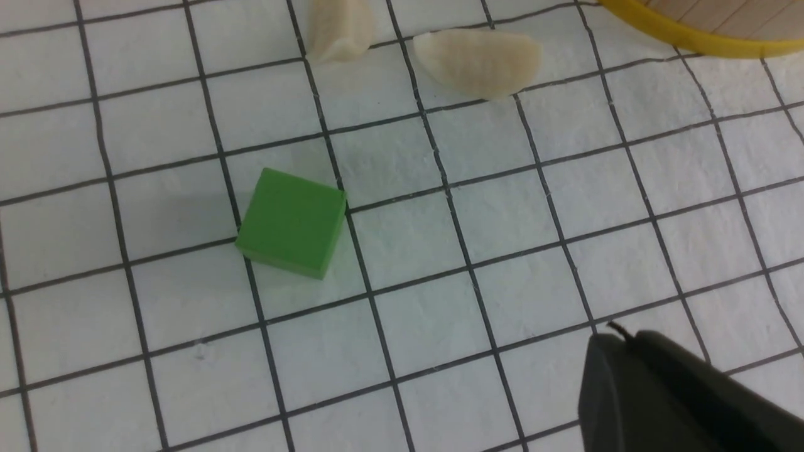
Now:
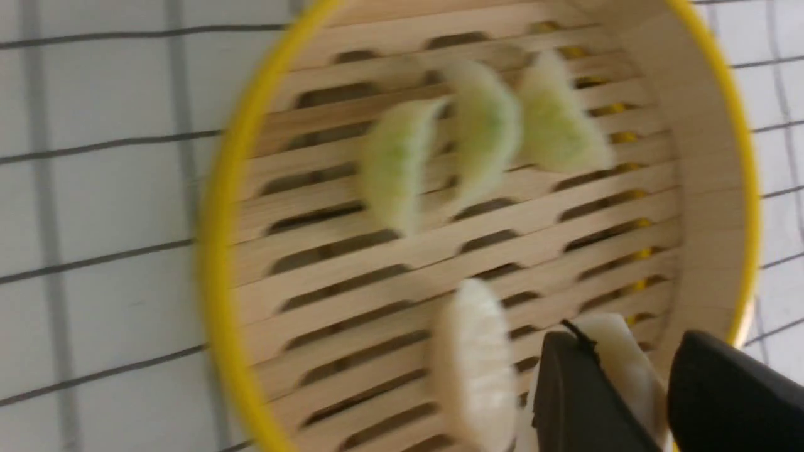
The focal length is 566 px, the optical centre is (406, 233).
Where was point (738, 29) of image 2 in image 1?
out of view
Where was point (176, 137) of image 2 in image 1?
out of view
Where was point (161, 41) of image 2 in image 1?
out of view
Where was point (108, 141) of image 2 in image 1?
out of view
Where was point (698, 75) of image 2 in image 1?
out of view
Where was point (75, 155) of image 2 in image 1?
out of view
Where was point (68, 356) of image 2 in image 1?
out of view
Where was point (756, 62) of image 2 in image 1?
out of view
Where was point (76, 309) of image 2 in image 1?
out of view
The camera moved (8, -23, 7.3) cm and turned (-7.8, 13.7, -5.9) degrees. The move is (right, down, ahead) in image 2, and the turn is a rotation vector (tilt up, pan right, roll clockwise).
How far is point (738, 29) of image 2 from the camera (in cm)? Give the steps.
Same point in image 1: out of view, so can't triangulate
Depth: about 37.8 cm
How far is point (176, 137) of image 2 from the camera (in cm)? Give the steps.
Same point in image 1: out of view, so can't triangulate
Depth: about 21.8 cm
